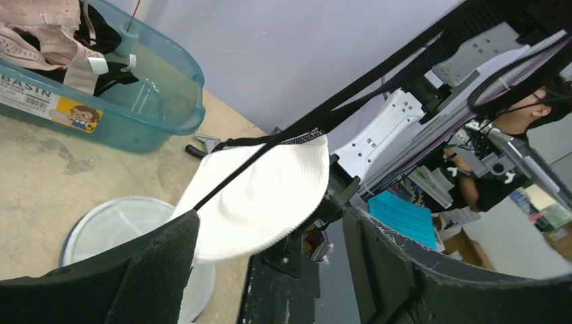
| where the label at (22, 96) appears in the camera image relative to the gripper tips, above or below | above |
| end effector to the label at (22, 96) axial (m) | 0.171 |
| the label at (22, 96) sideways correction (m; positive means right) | -0.269 |
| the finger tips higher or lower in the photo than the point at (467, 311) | higher |
